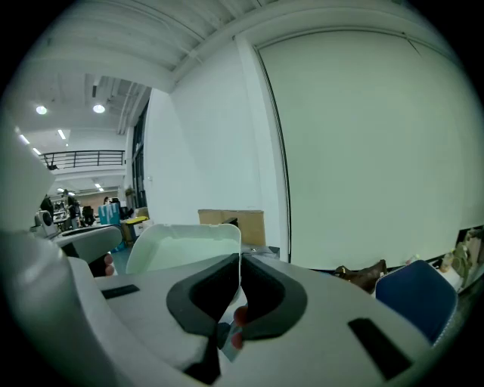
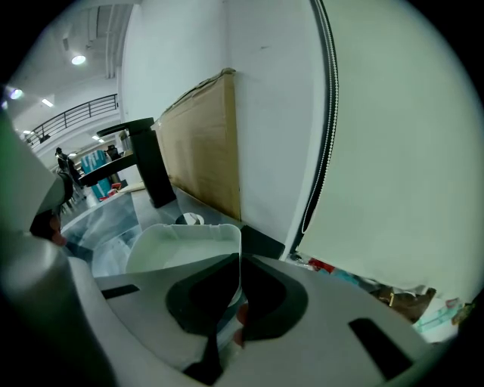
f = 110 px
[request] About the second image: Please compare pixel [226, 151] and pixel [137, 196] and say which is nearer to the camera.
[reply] Pixel [226, 151].
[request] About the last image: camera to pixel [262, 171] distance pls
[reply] It's about 5.5 inches away.
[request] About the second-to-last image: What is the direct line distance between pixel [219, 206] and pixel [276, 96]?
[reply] approx 38.5 inches
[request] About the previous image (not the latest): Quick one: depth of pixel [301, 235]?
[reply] The camera is 28.3 inches from pixel [301, 235].
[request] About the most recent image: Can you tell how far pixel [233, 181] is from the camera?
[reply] It's roughly 6.7 inches from the lens.
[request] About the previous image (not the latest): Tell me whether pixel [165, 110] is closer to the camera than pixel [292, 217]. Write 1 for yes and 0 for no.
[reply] 0
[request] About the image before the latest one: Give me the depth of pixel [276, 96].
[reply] It's about 28.2 inches away.
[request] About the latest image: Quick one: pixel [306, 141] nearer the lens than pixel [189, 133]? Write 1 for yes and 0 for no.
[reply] 1
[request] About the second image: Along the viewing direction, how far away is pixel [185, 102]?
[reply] Pixel [185, 102] sits about 6.3 inches away.
